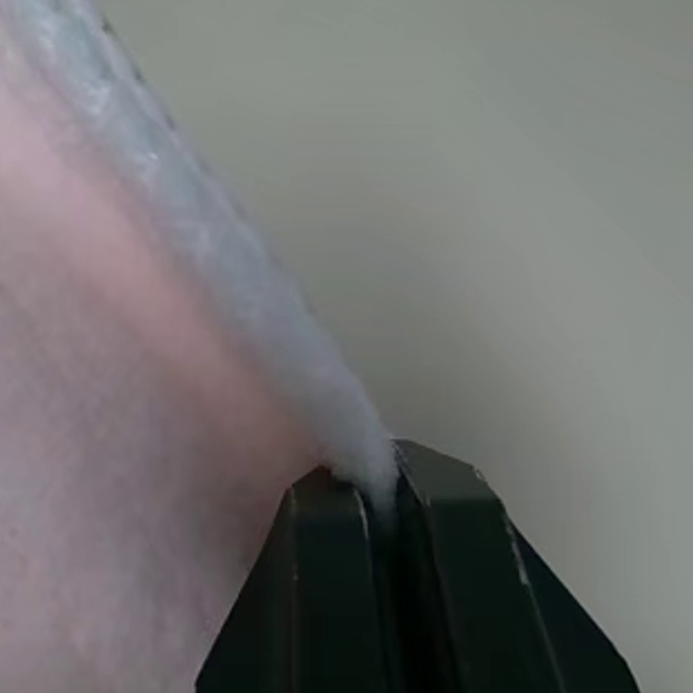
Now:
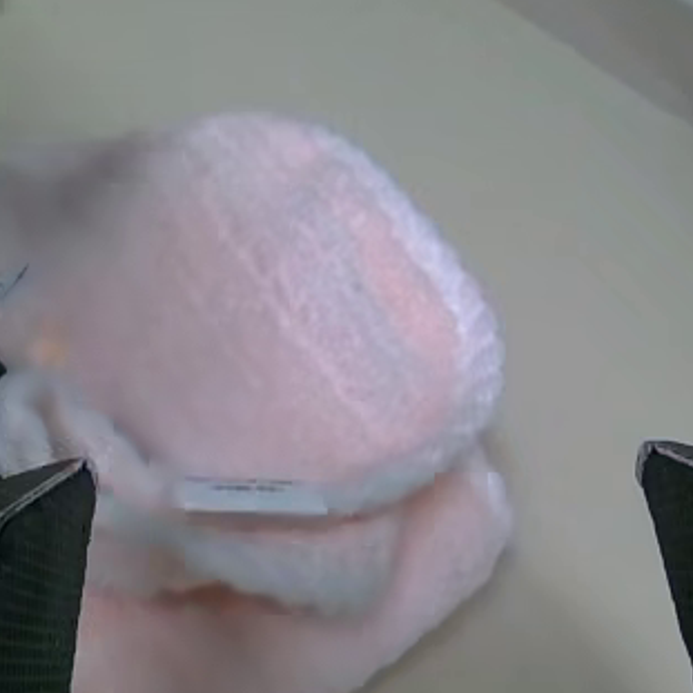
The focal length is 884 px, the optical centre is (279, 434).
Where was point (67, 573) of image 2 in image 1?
on the gripper
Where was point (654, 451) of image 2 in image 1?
on the gripper
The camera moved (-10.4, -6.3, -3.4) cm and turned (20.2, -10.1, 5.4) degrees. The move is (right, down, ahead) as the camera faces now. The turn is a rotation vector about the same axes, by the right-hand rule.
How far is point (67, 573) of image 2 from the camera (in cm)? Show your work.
Same point in image 1: it moves with the camera, so can't triangulate
Depth ≈ 9.4 cm
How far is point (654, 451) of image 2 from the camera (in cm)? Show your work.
Same point in image 1: it moves with the camera, so can't triangulate
Depth ≈ 10.0 cm
